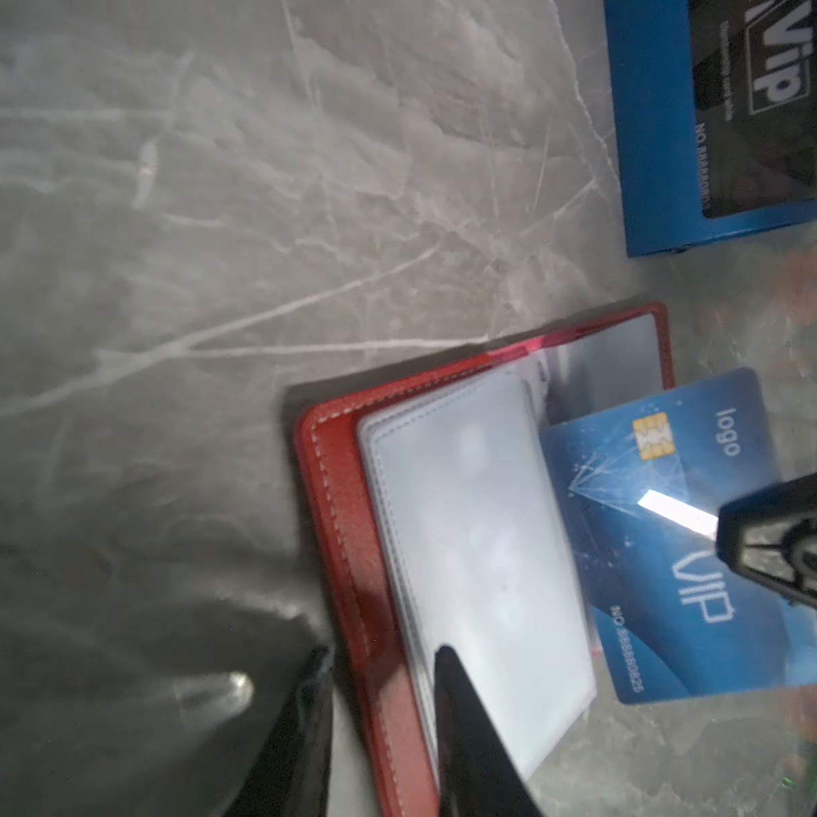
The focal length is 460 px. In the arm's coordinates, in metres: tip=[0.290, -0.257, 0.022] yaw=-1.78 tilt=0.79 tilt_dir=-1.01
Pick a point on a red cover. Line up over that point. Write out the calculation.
Red cover: pixel (330, 495)
Where the gripper would land: (377, 657)
Error right in the image ≈ -0.011 m
Error up in the image ≈ 0.033 m
Image right, in the arm's axes = (cos(yaw), sin(yaw)) = (cos(-1.78), sin(-1.78)) = (-0.208, -0.978)
Image up, in the arm's axes = (-sin(yaw), cos(yaw)) = (0.978, -0.208)
Move = error right * image right + error up * image up = -0.011 * (-0.208, -0.978) + 0.033 * (0.978, -0.208) = (0.035, 0.004) m
Target = tip + move = (0.290, -0.257) + (0.035, 0.004) = (0.325, -0.253) m
Length of the move = sqrt(0.035^2 + 0.004^2) = 0.035 m
Lined up to begin with (within 0.02 m)? 0.035 >= 0.02, so no
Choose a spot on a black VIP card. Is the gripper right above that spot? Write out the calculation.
Black VIP card: pixel (782, 92)
Where the gripper would land: (377, 657)
Error right in the image ≈ 0.132 m
Error up in the image ≈ 0.149 m
Image right, in the arm's axes = (cos(yaw), sin(yaw)) = (cos(-1.78), sin(-1.78)) = (-0.208, -0.978)
Image up, in the arm's axes = (-sin(yaw), cos(yaw)) = (0.978, -0.208)
Move = error right * image right + error up * image up = 0.132 * (-0.208, -0.978) + 0.149 * (0.978, -0.208) = (0.118, -0.160) m
Target = tip + move = (0.290, -0.257) + (0.118, -0.160) = (0.408, -0.417) m
Length of the move = sqrt(0.118^2 + (-0.160)^2) = 0.199 m
Lined up (within 0.02 m)? 0.199 >= 0.02, so no
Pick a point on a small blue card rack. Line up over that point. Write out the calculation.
Small blue card rack: pixel (657, 140)
Where the gripper would land: (377, 657)
Error right in the image ≈ 0.109 m
Error up in the image ≈ 0.141 m
Image right, in the arm's axes = (cos(yaw), sin(yaw)) = (cos(-1.78), sin(-1.78)) = (-0.208, -0.978)
Image up, in the arm's axes = (-sin(yaw), cos(yaw)) = (0.978, -0.208)
Move = error right * image right + error up * image up = 0.109 * (-0.208, -0.978) + 0.141 * (0.978, -0.208) = (0.115, -0.136) m
Target = tip + move = (0.290, -0.257) + (0.115, -0.136) = (0.405, -0.393) m
Length of the move = sqrt(0.115^2 + (-0.136)^2) = 0.178 m
Lined up to begin with (within 0.02 m)? 0.178 >= 0.02, so no
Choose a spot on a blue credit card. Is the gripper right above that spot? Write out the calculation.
Blue credit card: pixel (636, 587)
Where the gripper would land: (377, 657)
Error right in the image ≈ 0.075 m
Error up in the image ≈ 0.005 m
Image right, in the arm's axes = (cos(yaw), sin(yaw)) = (cos(-1.78), sin(-1.78)) = (-0.208, -0.978)
Image up, in the arm's axes = (-sin(yaw), cos(yaw)) = (0.978, -0.208)
Move = error right * image right + error up * image up = 0.075 * (-0.208, -0.978) + 0.005 * (0.978, -0.208) = (-0.011, -0.074) m
Target = tip + move = (0.290, -0.257) + (-0.011, -0.074) = (0.279, -0.331) m
Length of the move = sqrt((-0.011)^2 + (-0.074)^2) = 0.075 m
Lined up (within 0.02 m)? 0.075 >= 0.02, so no
